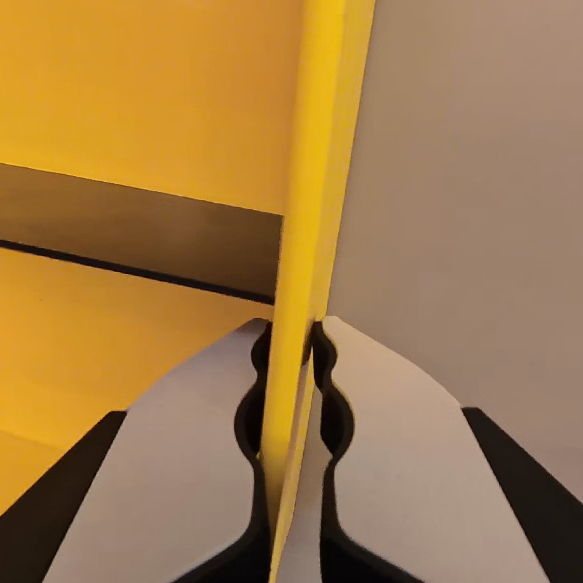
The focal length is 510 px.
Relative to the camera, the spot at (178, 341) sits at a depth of 20 cm.
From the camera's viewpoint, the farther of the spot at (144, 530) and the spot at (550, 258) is the spot at (550, 258).
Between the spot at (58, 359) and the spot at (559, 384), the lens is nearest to the spot at (559, 384).
